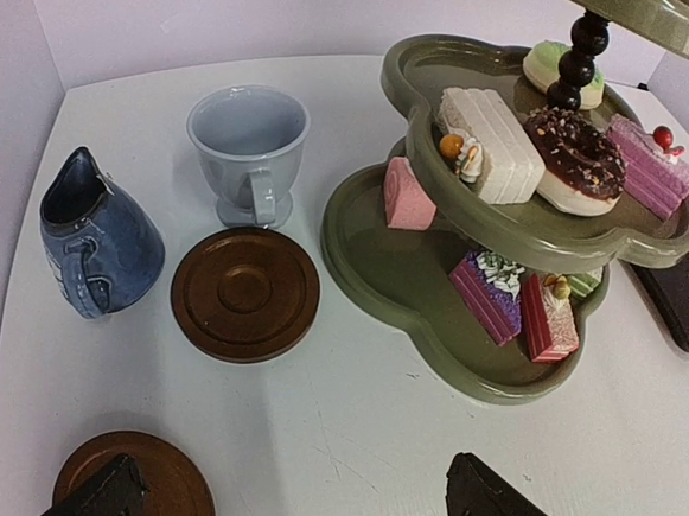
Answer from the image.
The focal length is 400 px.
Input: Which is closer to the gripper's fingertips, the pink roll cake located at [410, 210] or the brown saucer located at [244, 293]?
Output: the brown saucer
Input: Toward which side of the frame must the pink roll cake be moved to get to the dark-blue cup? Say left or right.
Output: left
